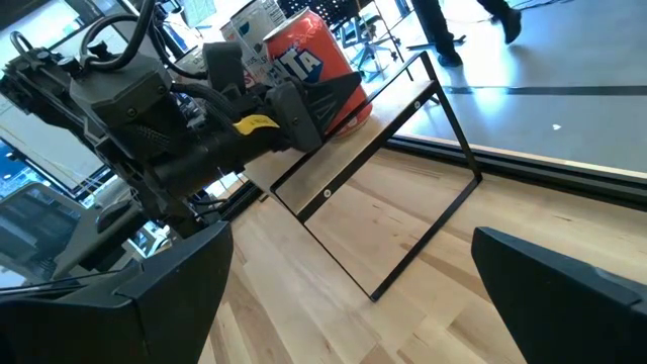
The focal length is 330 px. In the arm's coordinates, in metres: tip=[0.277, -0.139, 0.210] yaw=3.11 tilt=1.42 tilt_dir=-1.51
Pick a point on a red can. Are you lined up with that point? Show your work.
Red can: pixel (304, 50)
Going straight down, the gripper lands: below the picture
Gap right in the picture ≈ -0.016 m
Gap up in the picture ≈ 0.236 m
Picture right, in the arm's axes = (cos(yaw), sin(yaw)) = (cos(3.11), sin(3.11)) = (-1.000, 0.032)
Picture up, in the arm's axes = (-sin(yaw), cos(yaw)) = (-0.032, -1.000)
Move = gap right × picture right + gap up × picture up = -0.016 × (-1.000, 0.032) + 0.236 × (-0.032, -1.000) = (0.008, -0.237) m
Goal = tip + move = (0.277, -0.139) + (0.008, -0.237) = (0.285, -0.376) m
Length of the move = √(0.008² + (-0.237)²) = 0.237 m
Lined up (within 0.02 m)? 0.237 ≥ 0.02, so no
